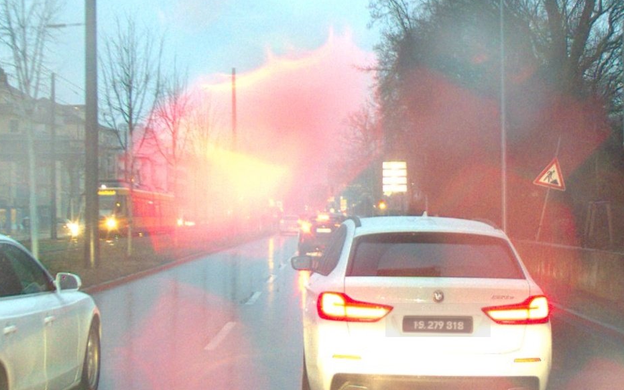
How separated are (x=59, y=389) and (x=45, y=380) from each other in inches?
18.7

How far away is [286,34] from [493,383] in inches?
414

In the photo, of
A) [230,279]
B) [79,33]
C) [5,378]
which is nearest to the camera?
[5,378]

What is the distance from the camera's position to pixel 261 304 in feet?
22.9

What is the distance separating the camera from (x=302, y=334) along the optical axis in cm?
706

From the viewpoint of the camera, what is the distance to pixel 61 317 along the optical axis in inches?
298

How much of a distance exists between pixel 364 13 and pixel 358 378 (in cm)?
1049

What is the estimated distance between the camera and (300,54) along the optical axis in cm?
1685

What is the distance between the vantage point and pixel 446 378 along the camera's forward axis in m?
6.99

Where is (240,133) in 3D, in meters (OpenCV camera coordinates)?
(-1.12, -0.93, 17.06)

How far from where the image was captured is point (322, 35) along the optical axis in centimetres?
1680

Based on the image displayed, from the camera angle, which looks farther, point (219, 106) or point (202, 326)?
point (219, 106)

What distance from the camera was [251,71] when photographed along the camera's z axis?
16.9 m

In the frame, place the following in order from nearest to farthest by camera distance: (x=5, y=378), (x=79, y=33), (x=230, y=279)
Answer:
(x=5, y=378)
(x=230, y=279)
(x=79, y=33)

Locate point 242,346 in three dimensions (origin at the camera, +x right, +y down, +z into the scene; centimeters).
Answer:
(-45, 94, 700)

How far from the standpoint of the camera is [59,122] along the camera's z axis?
16.7m

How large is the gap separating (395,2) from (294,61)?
1.78 m

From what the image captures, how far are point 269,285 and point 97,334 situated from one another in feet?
6.32

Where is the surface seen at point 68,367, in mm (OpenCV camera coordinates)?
(-1740, 1171, 7685)

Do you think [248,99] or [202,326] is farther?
[248,99]

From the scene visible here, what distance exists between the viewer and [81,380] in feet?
27.2

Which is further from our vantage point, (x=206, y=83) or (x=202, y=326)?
(x=206, y=83)

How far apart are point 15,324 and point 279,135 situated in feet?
35.0
